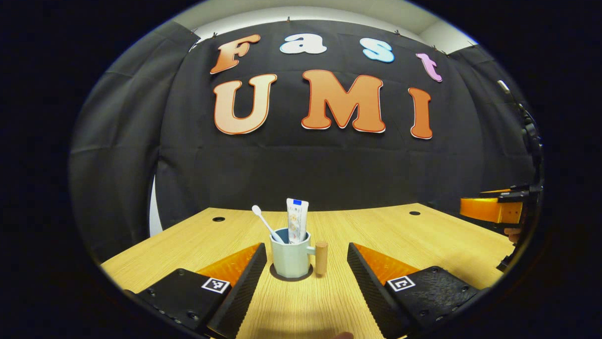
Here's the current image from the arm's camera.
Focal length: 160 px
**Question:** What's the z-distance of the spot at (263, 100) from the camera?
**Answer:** I'd say 0.638 metres.

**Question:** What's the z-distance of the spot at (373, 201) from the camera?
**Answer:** I'd say 0.723 metres.

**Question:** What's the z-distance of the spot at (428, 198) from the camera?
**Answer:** I'd say 0.719 metres.

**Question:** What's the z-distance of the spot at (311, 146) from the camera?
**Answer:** I'd say 0.679 metres.

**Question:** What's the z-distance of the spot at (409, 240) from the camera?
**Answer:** I'd say 0.375 metres.

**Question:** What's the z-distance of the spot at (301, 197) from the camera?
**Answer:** I'd say 0.723 metres.

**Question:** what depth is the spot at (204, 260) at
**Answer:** About 0.280 metres.

